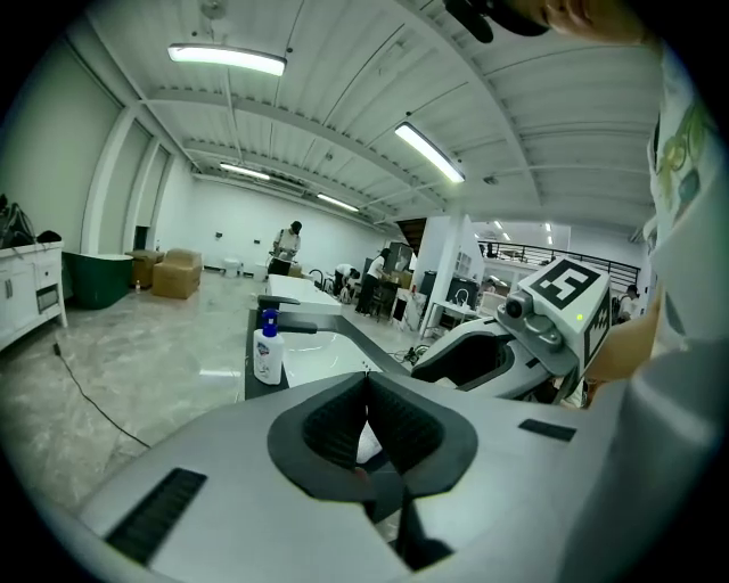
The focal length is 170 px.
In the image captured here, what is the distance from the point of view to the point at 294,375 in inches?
20.57

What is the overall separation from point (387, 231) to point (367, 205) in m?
1.338

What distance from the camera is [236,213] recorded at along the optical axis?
4.109 m

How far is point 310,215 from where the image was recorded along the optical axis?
16.349 feet

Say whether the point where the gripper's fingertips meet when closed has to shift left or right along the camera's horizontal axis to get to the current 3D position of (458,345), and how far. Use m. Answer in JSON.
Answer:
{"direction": "right", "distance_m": 0.088}

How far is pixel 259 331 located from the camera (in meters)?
0.339

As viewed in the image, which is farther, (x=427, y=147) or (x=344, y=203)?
(x=344, y=203)

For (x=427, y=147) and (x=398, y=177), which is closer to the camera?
(x=427, y=147)

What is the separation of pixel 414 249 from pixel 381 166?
2828 millimetres

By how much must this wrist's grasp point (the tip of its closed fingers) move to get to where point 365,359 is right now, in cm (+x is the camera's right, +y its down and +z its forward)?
(-0.8, 21.5, 53.0)

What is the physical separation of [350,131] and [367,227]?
346.4 cm

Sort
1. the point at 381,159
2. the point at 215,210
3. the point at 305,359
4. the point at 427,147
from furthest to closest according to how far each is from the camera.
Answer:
the point at 215,210 > the point at 381,159 > the point at 427,147 > the point at 305,359

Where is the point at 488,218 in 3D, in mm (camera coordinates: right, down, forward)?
(2884, -1698, 3363)

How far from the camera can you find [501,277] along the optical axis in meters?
4.502

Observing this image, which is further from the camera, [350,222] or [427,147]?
[350,222]

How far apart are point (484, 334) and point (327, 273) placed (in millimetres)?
5297

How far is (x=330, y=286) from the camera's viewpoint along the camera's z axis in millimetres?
5110

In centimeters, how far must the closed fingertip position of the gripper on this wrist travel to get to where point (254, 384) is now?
37.2

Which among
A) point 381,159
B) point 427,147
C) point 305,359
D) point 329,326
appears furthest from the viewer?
point 381,159

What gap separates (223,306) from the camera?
2369 mm

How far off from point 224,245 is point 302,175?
3.003 metres

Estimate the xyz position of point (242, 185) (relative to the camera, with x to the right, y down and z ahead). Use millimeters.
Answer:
(-3545, -3042, 3880)

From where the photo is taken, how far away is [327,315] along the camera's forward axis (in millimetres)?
942

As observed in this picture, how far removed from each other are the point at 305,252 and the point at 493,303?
16.480ft

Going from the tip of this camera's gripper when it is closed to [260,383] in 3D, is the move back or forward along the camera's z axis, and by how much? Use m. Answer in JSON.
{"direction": "forward", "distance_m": 0.223}

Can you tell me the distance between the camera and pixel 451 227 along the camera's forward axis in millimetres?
3484

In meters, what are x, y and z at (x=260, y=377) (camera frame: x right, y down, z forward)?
(-0.241, 0.201, 0.335)
